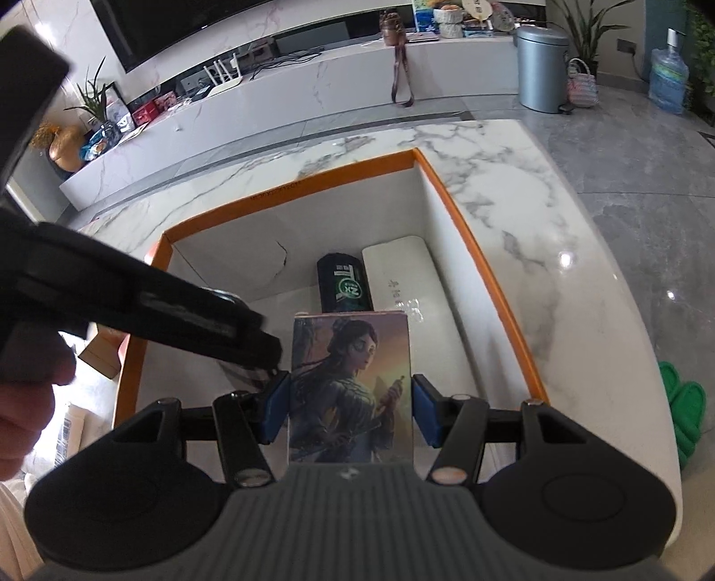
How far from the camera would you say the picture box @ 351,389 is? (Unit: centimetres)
13.3cm
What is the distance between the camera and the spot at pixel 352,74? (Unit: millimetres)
1354mm
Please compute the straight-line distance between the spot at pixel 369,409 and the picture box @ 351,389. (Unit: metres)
0.011m
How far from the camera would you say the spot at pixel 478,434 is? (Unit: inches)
2.8in
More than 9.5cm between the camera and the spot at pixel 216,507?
No
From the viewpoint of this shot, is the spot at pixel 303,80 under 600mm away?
No
